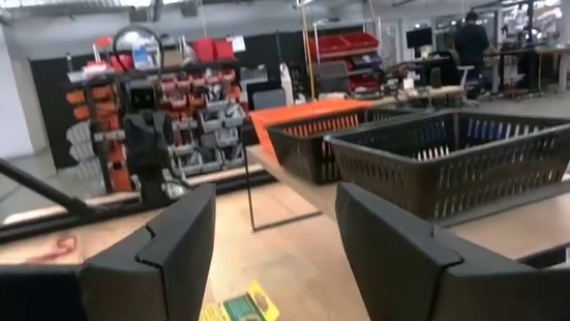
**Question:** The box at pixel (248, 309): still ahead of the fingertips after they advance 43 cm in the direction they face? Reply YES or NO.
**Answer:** NO.

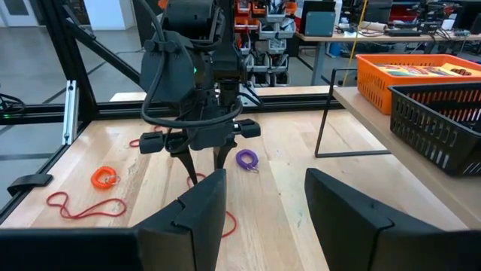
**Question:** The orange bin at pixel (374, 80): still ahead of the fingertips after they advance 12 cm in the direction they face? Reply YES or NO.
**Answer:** YES.

